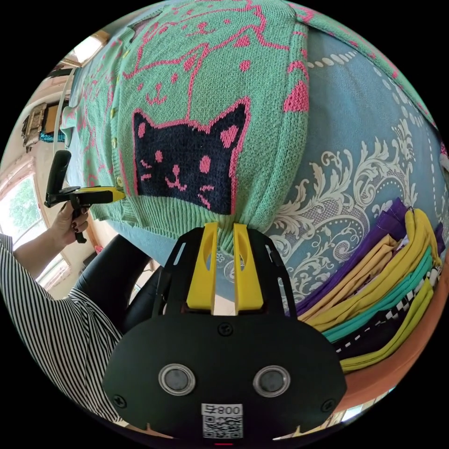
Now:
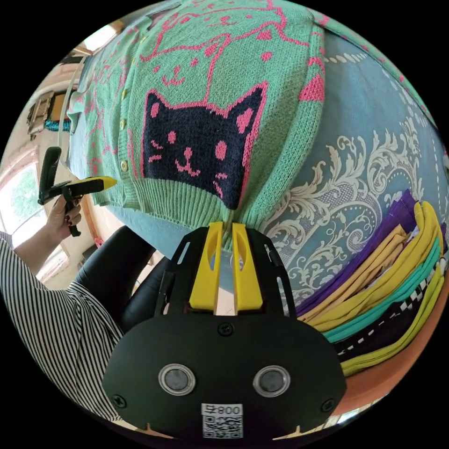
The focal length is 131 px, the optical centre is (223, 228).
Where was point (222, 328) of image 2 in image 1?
on the gripper
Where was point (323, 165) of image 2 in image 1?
[307, 183]
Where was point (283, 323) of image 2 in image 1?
on the gripper
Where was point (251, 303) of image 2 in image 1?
on the gripper
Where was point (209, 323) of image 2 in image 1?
on the gripper
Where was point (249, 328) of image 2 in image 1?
on the gripper
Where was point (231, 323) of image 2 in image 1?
on the gripper
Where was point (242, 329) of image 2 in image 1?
on the gripper
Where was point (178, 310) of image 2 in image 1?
on the gripper
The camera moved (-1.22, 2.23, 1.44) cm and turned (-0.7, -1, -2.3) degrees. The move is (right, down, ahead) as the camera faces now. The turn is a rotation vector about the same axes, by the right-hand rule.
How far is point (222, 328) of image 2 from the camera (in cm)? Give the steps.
In image 1: it moves with the camera, so can't triangulate
Depth ≈ 4.6 cm
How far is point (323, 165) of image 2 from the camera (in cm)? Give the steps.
In image 1: (307, 183)
Lens distortion: too large to triangulate
Depth ≈ 11.4 cm
